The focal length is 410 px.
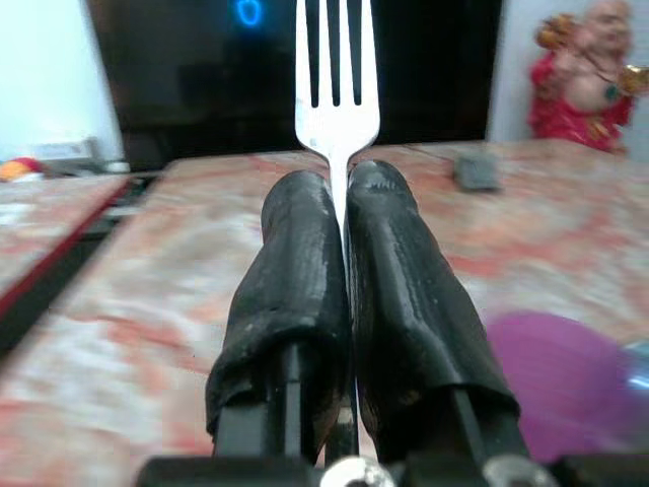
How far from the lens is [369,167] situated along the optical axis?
0.097 m

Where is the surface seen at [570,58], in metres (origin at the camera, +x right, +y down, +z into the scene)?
(0.694, -0.518, 1.154)

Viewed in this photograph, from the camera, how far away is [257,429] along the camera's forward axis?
0.219 feet

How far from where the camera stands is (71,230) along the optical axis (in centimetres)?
62.4

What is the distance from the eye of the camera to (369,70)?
11.5cm

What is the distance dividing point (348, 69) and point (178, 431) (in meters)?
0.258

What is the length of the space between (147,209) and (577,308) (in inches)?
23.57

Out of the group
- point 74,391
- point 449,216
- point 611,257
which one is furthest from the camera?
point 449,216

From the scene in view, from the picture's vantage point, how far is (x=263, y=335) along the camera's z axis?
7.1cm

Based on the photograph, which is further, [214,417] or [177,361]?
[177,361]

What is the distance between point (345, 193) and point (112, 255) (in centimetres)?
48.7

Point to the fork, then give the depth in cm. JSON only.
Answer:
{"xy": [339, 124], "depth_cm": 11.1}

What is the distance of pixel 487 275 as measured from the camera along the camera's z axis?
1.449ft

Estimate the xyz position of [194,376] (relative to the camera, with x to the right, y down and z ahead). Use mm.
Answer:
(-101, 105, 318)

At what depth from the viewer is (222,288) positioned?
0.431m

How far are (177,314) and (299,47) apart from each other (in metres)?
0.330

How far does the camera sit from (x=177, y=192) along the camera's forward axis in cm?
75.0

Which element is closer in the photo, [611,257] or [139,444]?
[139,444]
